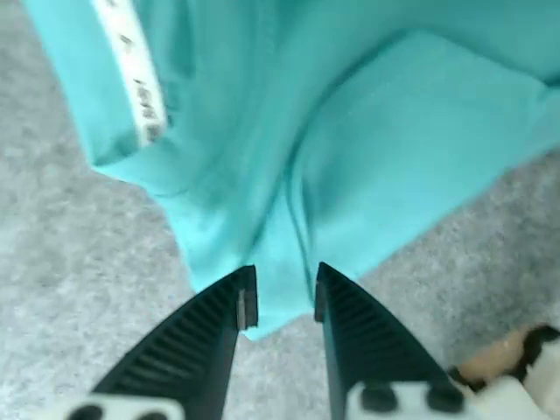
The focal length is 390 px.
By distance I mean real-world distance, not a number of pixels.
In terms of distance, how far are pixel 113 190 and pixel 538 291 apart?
0.180 m

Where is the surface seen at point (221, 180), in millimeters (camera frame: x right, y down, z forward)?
(-20, -11, 140)

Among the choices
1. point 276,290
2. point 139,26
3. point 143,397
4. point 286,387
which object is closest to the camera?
point 143,397

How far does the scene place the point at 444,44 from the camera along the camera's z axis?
0.125 meters

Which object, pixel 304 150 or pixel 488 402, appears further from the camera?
pixel 488 402

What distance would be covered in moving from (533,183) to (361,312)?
94 millimetres

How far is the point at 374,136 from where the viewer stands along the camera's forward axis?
13.7 centimetres

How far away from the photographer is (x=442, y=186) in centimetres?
14.7

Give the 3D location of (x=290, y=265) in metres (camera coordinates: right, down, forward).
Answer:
(0.005, 0.021, 0.155)

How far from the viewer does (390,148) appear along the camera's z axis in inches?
5.46

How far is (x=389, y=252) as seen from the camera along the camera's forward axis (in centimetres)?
15.7

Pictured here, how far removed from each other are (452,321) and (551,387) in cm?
6.2

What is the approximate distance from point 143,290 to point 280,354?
2.64 inches

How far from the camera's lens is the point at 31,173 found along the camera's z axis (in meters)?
0.134

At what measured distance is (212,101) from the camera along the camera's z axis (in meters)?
0.128

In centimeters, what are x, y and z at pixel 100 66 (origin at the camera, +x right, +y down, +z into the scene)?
(-5.4, -4.4, 12.1)

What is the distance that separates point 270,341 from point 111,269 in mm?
73

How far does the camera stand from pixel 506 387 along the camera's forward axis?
195 millimetres

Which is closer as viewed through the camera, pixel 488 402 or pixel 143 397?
pixel 143 397

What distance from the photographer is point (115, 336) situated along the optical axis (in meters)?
0.167

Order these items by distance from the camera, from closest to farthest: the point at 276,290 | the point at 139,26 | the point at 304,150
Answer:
1. the point at 139,26
2. the point at 304,150
3. the point at 276,290

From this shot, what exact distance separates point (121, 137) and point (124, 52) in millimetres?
27
